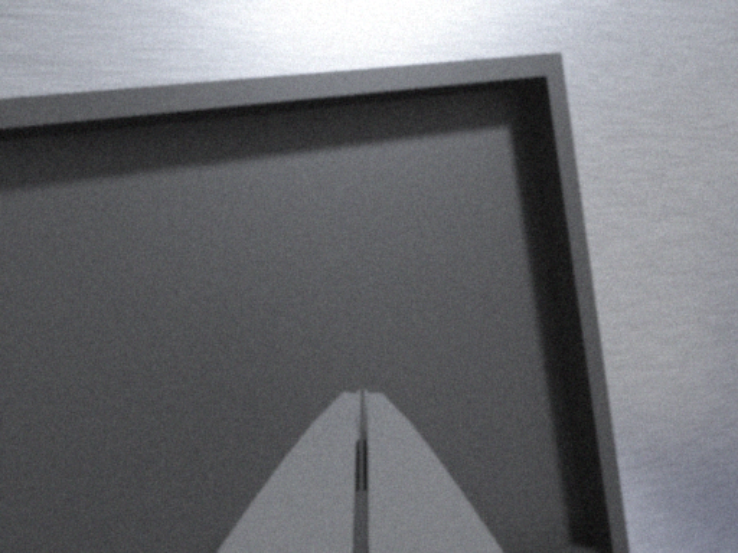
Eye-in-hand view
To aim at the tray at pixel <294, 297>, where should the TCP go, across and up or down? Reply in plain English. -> The move is 2.2 centimeters to the left and 0.4 centimeters up.
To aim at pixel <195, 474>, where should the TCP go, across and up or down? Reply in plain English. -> The move is 5.2 centimeters to the left and 4.0 centimeters down.
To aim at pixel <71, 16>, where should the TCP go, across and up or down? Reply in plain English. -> The move is 8.3 centimeters to the left and 8.5 centimeters up.
